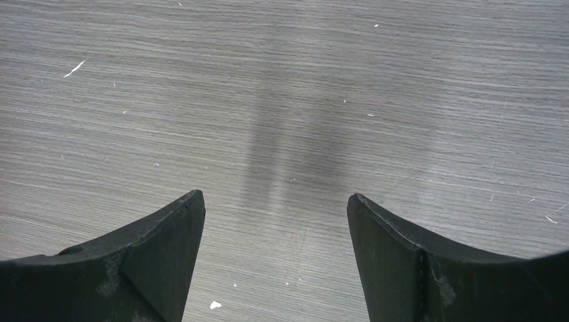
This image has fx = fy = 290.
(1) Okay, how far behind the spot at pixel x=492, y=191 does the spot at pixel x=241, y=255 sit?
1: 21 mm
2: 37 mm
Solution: 2
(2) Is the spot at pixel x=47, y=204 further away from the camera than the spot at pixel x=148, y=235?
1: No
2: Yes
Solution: 2
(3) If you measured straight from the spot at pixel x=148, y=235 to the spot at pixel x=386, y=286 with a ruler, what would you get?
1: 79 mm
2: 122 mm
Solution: 1
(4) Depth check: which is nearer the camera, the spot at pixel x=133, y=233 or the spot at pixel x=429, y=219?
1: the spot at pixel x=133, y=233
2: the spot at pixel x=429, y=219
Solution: 1
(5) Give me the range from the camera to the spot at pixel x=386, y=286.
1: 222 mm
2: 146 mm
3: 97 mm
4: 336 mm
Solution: 3
